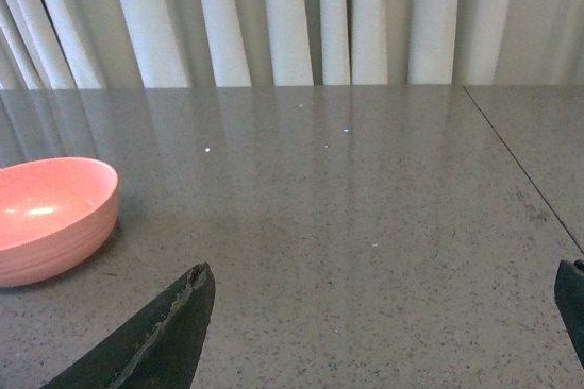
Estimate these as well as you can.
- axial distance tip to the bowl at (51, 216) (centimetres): 23.5
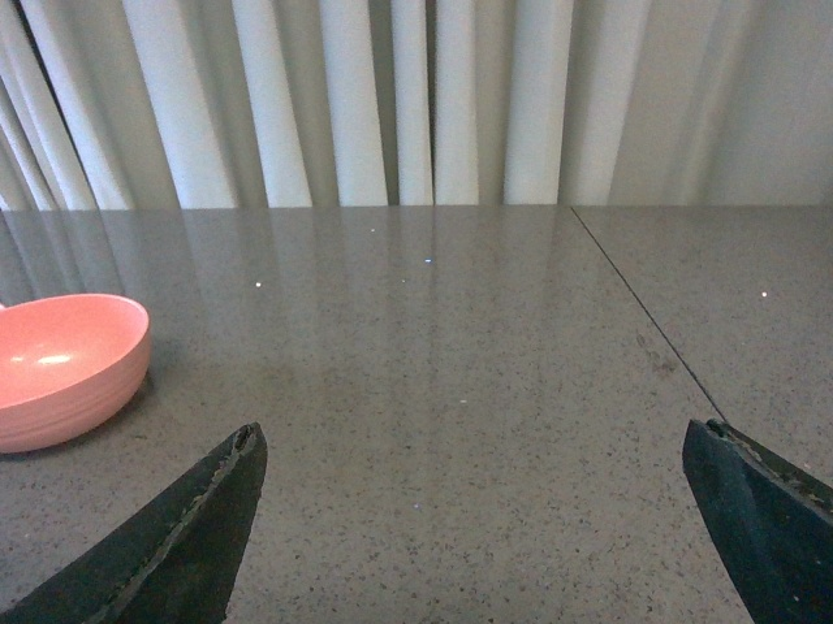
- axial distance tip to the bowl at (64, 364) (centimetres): 23.6
